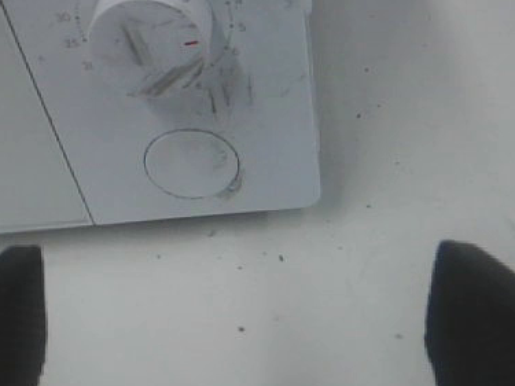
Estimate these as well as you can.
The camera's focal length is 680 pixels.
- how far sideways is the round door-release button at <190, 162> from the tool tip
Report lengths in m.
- The left-right offset of the round door-release button at <190, 162> with respect to the end effector is 0.014 meters to the left.
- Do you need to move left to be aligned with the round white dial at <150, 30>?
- Yes
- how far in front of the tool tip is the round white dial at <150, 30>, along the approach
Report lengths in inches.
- The forward offset of the round white dial at <150, 30> from the gripper's fingertips along the approach axis is 3.7 inches.
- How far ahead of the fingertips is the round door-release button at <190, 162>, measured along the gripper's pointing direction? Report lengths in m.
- The approach depth from the fingertips to the round door-release button at <190, 162> is about 0.132 meters.
